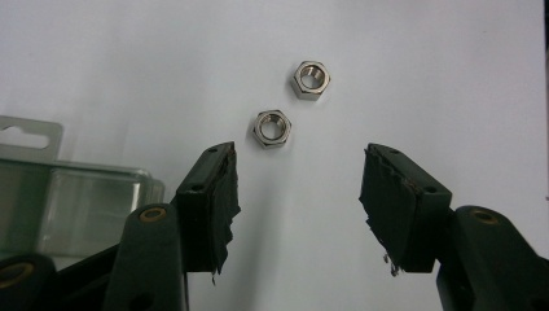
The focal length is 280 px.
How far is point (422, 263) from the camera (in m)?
0.076
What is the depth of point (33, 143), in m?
0.159
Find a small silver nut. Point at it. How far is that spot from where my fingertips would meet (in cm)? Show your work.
Where the fingertips would meet: at (300, 171), depth ≈ 11.2 cm
Small silver nut: at (311, 71), depth ≈ 17.9 cm
Ahead = object depth − fingertip depth = 17.9 − 11.2 = 6.7 cm
Right of the fingertips ≈ 1.4 cm
Down from the fingertips ≈ -6.0 cm
Distance = √(ahead² + right² + down²) = √(6.7² + 1.4² + (-6.0)²) = 9.1 cm
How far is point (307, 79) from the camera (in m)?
0.181
